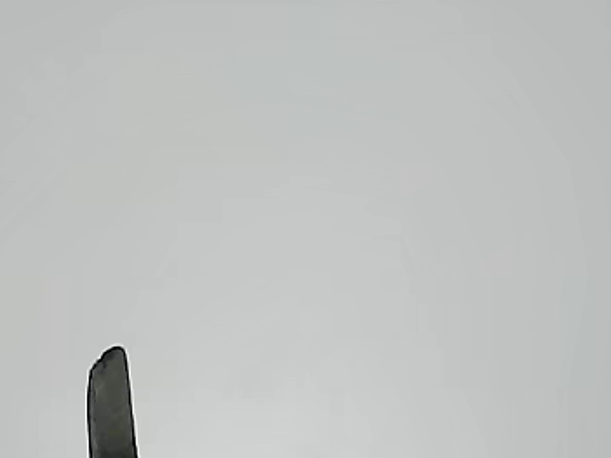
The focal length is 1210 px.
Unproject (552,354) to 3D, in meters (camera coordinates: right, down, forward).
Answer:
(0.062, 0.031, 0.296)

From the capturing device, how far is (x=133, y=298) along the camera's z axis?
0.987 feet

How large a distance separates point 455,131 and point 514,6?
0.164ft

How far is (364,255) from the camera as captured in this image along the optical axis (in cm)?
30.8

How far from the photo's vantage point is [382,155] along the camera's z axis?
32.2 cm

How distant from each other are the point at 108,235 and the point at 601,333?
129 millimetres

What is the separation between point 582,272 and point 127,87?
134 millimetres

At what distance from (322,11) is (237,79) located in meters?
0.034

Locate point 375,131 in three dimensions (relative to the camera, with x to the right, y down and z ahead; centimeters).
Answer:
(1.9, -2.6, 32.5)

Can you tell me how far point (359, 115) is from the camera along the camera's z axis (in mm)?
328

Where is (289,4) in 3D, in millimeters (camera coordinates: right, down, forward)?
(-5, -65, 345)

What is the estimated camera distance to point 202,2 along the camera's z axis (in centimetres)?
34.5

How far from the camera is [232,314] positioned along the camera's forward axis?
0.299 m

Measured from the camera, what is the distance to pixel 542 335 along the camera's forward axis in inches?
11.75

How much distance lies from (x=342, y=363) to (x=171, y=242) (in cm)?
5.4

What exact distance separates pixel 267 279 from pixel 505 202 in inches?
2.63

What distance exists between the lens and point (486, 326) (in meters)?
0.299

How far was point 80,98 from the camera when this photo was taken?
1.079ft
